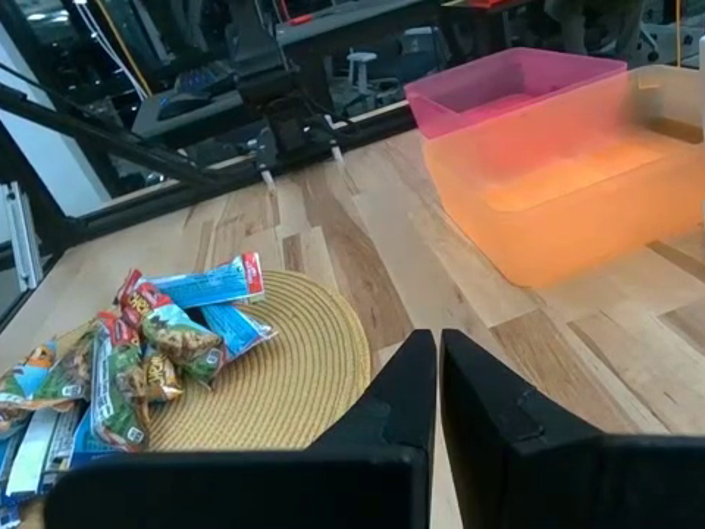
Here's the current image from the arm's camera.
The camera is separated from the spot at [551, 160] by 48 centimeters.
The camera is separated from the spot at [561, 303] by 30 centimeters.
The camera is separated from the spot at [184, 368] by 36 centimeters.
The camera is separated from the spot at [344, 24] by 108 centimeters.
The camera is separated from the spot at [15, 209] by 67 centimeters.
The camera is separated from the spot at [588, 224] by 30 centimeters.
